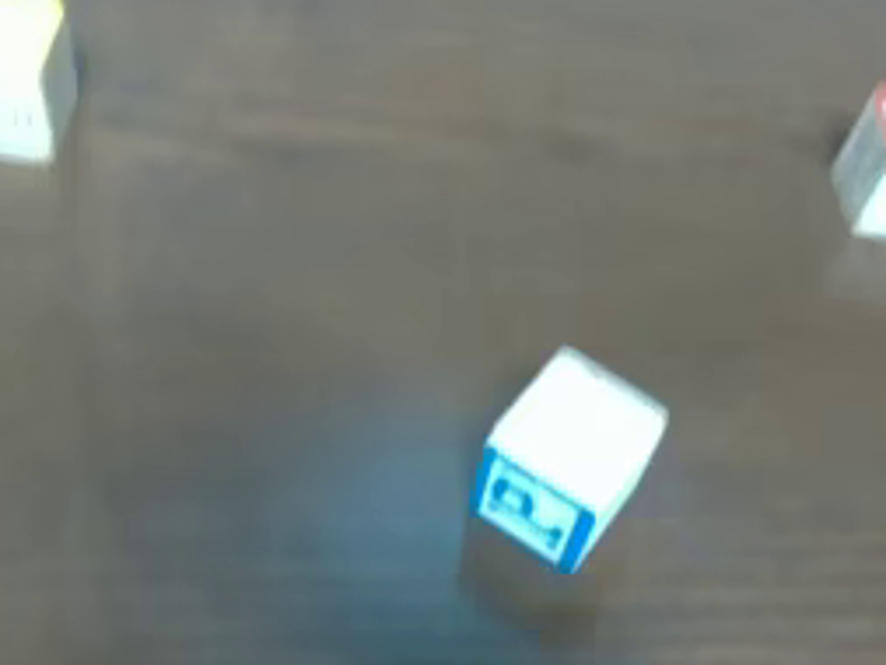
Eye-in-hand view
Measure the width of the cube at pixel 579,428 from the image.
3.1 cm
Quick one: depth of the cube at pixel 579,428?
25.1 cm
